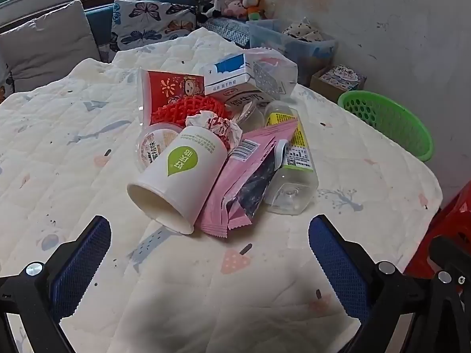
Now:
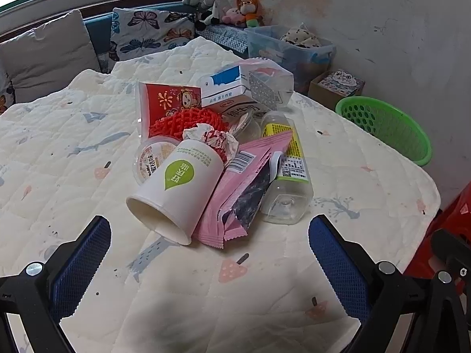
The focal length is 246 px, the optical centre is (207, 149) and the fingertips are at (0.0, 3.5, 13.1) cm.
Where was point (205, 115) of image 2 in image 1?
[208, 103]
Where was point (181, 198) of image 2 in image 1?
[184, 185]
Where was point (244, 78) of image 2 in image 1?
[248, 66]
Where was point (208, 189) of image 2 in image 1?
[211, 177]
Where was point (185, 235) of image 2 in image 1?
[188, 224]
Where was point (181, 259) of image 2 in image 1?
[183, 249]
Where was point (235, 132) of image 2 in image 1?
[239, 120]
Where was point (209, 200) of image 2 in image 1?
[213, 188]
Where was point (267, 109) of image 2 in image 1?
[271, 99]
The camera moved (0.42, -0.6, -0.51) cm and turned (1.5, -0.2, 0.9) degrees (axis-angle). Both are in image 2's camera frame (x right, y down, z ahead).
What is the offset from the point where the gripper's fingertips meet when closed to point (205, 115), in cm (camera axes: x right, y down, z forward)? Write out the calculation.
Match in image 1: (208, 103)
Lens distortion: small
Corrected for the turn = (208, 103) rotated by (-1.5, 0.2, -0.9) degrees = (208, 110)
Disparity in y = 110 - 115 = -5 px, too small to triangulate
Estimated depth ≈ 30.8 cm
Right of the camera = (x - centre x) * depth / focal length = (205 - 207) * 30.8 / 246 = -0.3 cm
Down from the camera = (y - centre y) * depth / focal length = (115 - 149) * 30.8 / 246 = -4.3 cm
Offset = (right, down, depth) - fingertips = (-0.3, -4.3, 30.8) - (0.0, 3.5, 13.1) = (-0.3, -7.8, 17.7) cm
Between the fingers? no
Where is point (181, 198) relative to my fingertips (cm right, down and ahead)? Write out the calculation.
Match in image 1: (184, 185)
Lens distortion: small
Corrected for the turn = (184, 185) rotated by (-1.5, 0.2, -0.9) degrees = (185, 192)
Disparity in y = 192 - 198 = -6 px, too small to triangulate
Estimated depth ≈ 19.2 cm
Right of the camera = (x - centre x) * depth / focal length = (181 - 207) * 19.2 / 246 = -2.0 cm
Down from the camera = (y - centre y) * depth / focal length = (198 - 149) * 19.2 / 246 = 3.8 cm
Offset = (right, down, depth) - fingertips = (-2.0, 3.8, 19.2) - (0.0, 3.5, 13.1) = (-2.0, 0.3, 6.1) cm
Between the fingers? no
